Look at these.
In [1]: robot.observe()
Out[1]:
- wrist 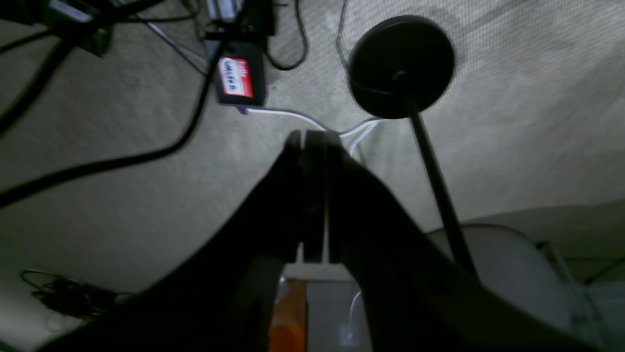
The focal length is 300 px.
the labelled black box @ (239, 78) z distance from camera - 573 mm
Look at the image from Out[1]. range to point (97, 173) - 884 mm
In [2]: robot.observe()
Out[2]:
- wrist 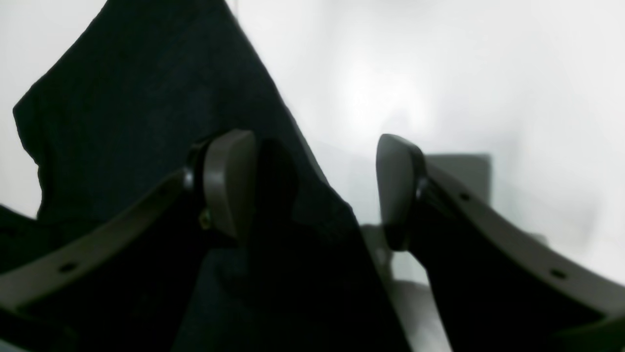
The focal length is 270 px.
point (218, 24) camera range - 152 mm
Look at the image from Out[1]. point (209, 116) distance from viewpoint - 728 mm
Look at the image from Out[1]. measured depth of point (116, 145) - 798 mm
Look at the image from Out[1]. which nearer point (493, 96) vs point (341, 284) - point (493, 96)
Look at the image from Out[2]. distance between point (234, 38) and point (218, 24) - 14 mm
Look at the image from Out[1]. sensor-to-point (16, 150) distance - 811 mm
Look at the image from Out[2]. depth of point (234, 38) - 149 mm
